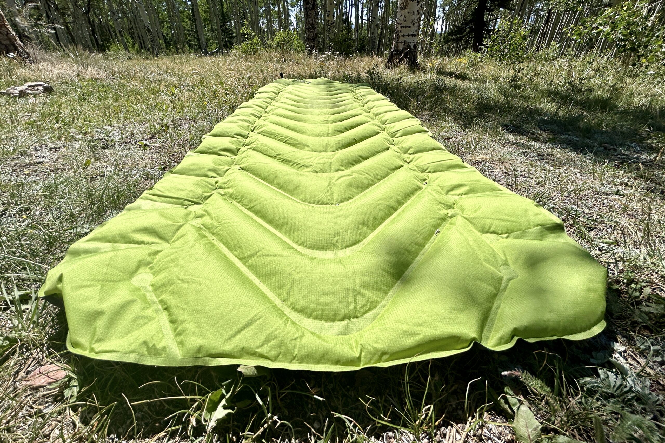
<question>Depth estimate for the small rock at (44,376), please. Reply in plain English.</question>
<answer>The small rock at (44,376) appears at a camera distance of 14.7in.</answer>
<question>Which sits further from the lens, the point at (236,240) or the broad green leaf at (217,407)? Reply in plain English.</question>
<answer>Between the point at (236,240) and the broad green leaf at (217,407), the one that lies farther from the camera is the point at (236,240).</answer>
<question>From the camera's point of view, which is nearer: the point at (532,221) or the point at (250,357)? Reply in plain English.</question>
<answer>From the camera's viewpoint, the closer of the point at (532,221) and the point at (250,357) is the point at (250,357).</answer>
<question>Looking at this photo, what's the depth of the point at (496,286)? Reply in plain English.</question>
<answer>The point at (496,286) sits 16.8in from the camera.</answer>
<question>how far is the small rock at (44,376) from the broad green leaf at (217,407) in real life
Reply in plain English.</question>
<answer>The distance from the broad green leaf at (217,407) to the small rock at (44,376) is 7.8in.</answer>
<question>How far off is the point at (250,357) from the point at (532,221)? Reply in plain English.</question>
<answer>The estimated distance from the point at (250,357) to the point at (532,221) is 17.4in.</answer>
